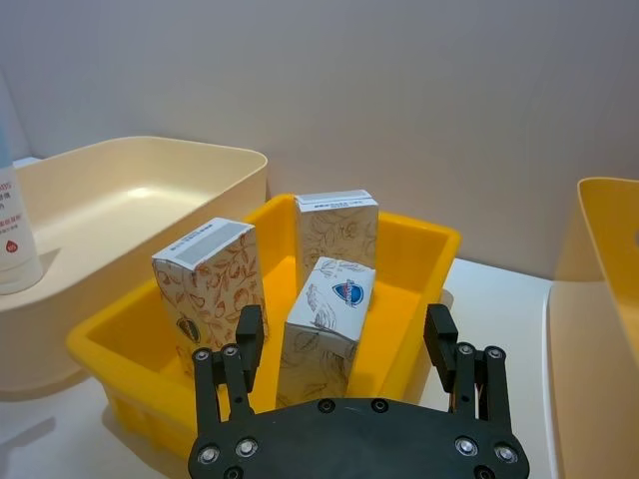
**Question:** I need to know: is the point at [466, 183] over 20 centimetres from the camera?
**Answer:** Yes.

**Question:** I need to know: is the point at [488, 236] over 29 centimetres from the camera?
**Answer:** Yes.

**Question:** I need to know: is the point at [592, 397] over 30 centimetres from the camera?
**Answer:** No.

